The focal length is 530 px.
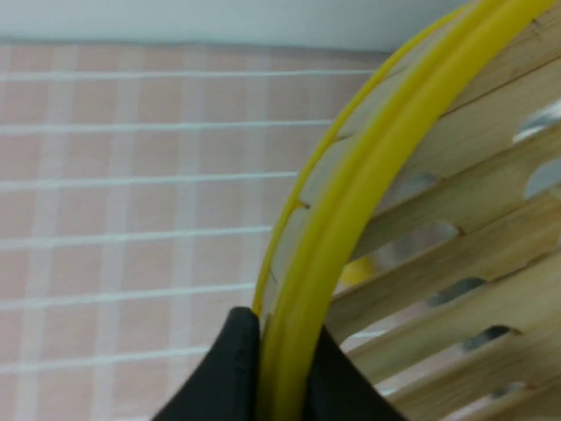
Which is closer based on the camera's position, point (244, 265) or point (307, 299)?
point (307, 299)

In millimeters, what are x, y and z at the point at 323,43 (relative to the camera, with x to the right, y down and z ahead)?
(30, -119, 379)

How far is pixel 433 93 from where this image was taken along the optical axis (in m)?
0.084

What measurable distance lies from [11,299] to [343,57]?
0.284 m

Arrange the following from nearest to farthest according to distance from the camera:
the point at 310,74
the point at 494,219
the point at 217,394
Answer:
the point at 217,394, the point at 494,219, the point at 310,74

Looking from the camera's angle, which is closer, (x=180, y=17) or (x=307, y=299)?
(x=307, y=299)

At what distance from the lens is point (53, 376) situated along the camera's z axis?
325mm

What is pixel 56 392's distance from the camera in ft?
1.061

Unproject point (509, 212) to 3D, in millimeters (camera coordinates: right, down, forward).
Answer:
(63, 1, 148)

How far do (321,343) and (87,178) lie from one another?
0.297 m

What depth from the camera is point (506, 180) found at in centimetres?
14.7

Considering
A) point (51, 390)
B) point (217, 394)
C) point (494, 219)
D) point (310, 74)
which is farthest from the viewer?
point (310, 74)

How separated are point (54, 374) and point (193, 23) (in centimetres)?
24.3

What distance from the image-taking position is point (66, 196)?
35.1cm

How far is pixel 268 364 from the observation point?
8.7 centimetres

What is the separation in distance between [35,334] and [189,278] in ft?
0.333

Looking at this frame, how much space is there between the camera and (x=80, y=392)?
1.066ft

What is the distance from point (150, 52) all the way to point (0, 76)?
0.342 feet

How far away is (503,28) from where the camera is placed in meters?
0.086

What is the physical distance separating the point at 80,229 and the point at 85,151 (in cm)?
5.5

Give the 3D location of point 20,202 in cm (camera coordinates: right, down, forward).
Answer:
(-17.3, -0.5, 34.7)

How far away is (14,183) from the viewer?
34.9 centimetres

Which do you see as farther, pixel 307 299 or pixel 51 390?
pixel 51 390
